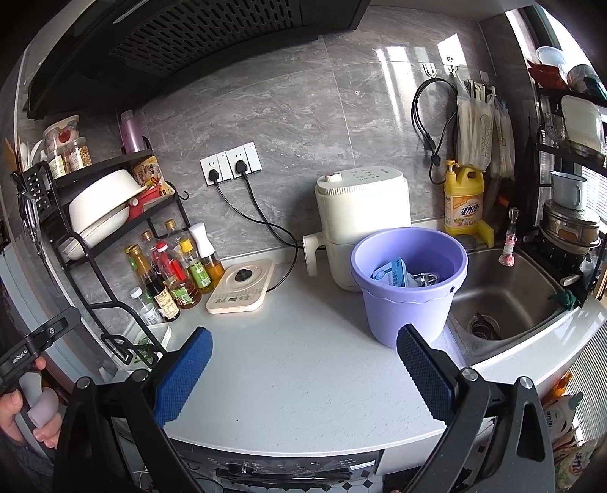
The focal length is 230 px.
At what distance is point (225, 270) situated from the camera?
2.453ft

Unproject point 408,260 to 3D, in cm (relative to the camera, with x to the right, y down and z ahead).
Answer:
(21.5, 0.0, 44.2)

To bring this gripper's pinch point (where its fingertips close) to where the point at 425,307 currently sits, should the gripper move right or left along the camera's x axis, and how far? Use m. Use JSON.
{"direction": "right", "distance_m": 0.171}

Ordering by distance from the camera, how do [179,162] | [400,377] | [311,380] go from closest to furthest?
[400,377] < [311,380] < [179,162]

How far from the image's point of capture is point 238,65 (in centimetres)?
46.3

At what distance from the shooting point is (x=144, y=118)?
52.1 centimetres

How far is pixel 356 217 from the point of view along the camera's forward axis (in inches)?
17.53

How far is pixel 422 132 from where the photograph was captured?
52.7cm

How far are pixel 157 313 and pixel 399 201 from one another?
72.0cm

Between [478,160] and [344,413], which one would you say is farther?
[478,160]

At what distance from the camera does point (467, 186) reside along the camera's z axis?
53.9 cm

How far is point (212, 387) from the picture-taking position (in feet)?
1.291

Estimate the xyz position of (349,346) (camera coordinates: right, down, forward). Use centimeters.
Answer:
(8.9, 16.5, 42.2)

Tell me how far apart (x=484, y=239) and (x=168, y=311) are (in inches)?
38.86

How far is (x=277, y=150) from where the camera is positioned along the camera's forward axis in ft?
1.965

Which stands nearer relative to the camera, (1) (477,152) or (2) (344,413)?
(2) (344,413)

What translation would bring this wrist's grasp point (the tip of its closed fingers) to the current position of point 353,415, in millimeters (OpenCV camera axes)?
(77, 204, 168)

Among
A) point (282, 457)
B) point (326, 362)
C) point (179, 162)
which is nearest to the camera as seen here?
point (282, 457)

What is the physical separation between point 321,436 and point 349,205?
0.409 meters

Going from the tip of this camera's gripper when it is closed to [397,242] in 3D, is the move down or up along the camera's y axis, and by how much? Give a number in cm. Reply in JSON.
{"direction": "up", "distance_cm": 7.1}

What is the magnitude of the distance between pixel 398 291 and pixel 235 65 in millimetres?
690

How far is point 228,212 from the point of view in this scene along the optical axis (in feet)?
2.280

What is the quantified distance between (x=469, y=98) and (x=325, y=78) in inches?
16.69

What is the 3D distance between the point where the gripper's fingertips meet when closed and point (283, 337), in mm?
377

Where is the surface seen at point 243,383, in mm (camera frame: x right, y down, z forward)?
(-115, 236, 394)

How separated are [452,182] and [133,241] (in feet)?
3.304

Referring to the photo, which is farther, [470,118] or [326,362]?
[470,118]
